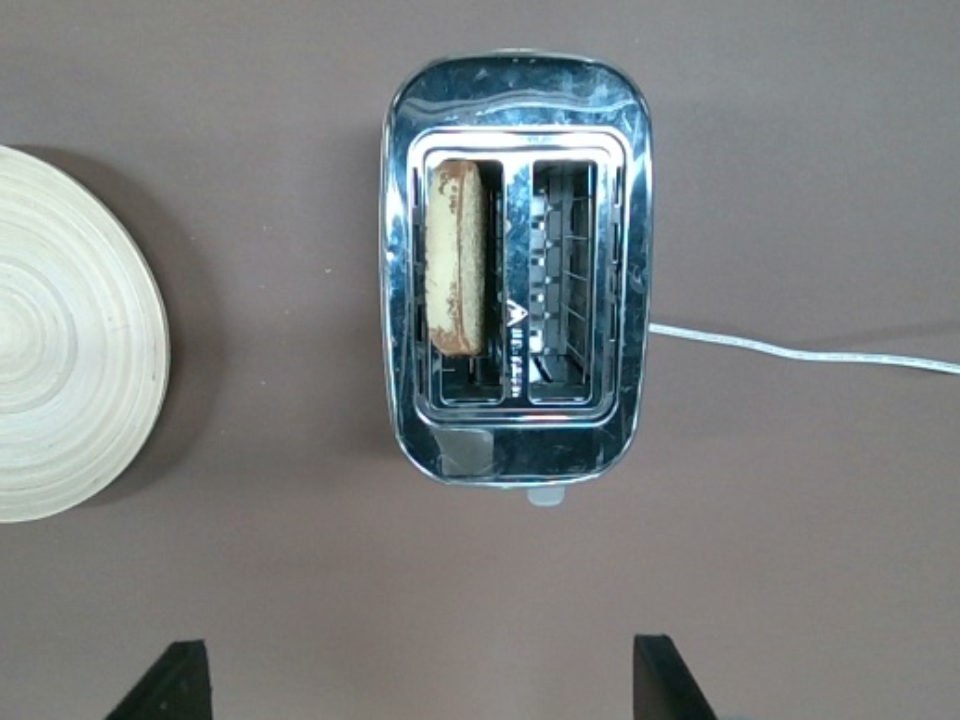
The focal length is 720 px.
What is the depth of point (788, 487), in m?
0.629
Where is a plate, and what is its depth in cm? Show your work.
Position in the image: (23, 331)
Edge pixels: (20, 153), (20, 520)
Size in pixels = 520 - 153 = 367 px
Physical size ≈ 29.2 cm
Distance from the camera = focal length * physical size / size in pixels = 720 * 29.2 / 367 = 57.3 cm
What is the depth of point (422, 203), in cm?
40.0
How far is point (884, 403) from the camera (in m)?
0.614
